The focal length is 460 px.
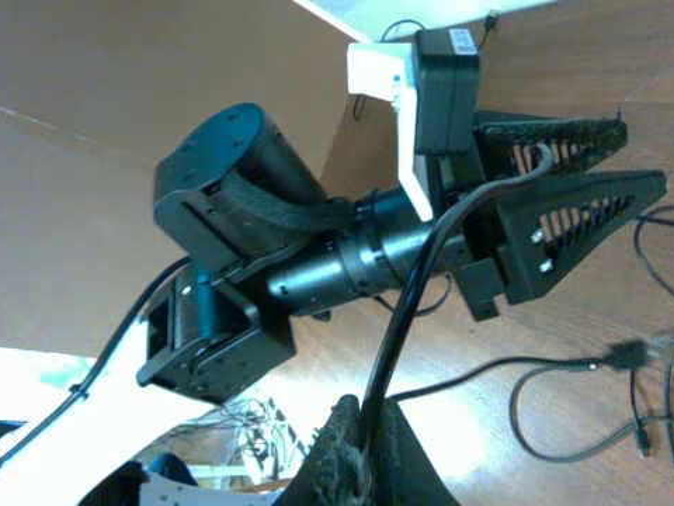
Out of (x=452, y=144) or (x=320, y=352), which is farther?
(x=320, y=352)

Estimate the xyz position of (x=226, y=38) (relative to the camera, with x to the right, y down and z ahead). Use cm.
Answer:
(-21.5, -42.3, 91.5)

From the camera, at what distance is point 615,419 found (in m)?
0.409

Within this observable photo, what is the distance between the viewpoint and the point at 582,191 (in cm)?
18.9

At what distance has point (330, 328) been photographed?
87.0 centimetres

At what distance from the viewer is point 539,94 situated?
1.912 feet

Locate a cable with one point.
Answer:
(413, 281)

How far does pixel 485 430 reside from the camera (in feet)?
1.733

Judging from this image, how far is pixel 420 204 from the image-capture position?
211 mm

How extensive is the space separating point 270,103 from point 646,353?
0.832 metres

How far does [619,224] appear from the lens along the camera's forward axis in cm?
20.4

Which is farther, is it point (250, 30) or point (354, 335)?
point (250, 30)

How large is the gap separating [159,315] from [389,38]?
2.828ft

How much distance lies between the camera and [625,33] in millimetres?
499

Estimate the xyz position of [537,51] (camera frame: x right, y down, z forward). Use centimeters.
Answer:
(27.7, -27.9, 60.6)

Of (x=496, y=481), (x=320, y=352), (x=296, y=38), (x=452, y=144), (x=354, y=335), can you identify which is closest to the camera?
(x=452, y=144)

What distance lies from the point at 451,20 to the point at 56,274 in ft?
2.825

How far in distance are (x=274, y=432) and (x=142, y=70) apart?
81.22 inches
